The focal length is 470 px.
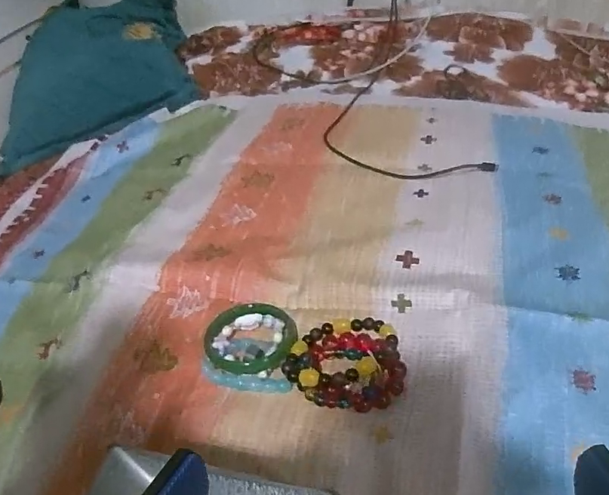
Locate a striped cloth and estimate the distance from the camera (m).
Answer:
(551, 287), 0.345 m

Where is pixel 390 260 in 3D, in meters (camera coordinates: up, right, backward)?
(-0.011, 0.075, -0.401)

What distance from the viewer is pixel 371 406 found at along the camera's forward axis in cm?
29.9

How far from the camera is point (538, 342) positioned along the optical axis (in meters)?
0.30

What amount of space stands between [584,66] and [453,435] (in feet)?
2.43

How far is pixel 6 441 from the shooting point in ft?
1.05

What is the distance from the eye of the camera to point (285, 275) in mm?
412

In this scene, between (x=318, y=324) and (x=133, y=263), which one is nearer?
(x=318, y=324)

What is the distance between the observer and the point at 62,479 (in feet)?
0.92

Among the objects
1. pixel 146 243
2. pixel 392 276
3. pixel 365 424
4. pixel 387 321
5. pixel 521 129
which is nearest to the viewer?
pixel 365 424

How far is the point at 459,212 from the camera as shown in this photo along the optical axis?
443mm

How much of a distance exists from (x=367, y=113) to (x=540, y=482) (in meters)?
0.54

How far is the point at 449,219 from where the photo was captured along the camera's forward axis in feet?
1.43

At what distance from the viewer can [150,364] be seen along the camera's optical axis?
0.36 meters

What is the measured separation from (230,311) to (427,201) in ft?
0.74

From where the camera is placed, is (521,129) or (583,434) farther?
(521,129)

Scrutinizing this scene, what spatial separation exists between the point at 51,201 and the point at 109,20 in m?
0.60

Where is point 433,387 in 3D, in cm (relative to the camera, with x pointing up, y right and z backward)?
(-9.5, 8.8, -29.9)
